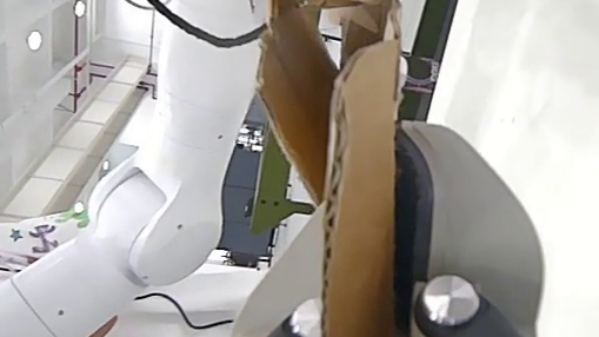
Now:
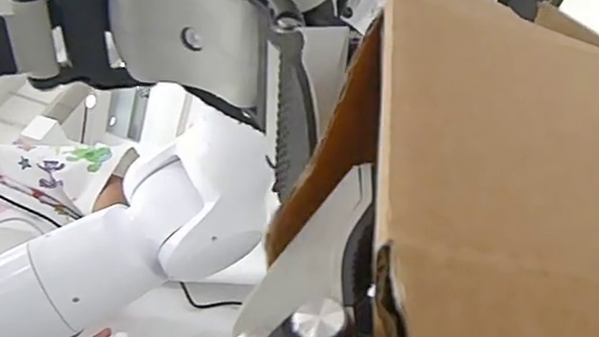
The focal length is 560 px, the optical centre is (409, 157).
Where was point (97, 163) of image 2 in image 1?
[78, 228]
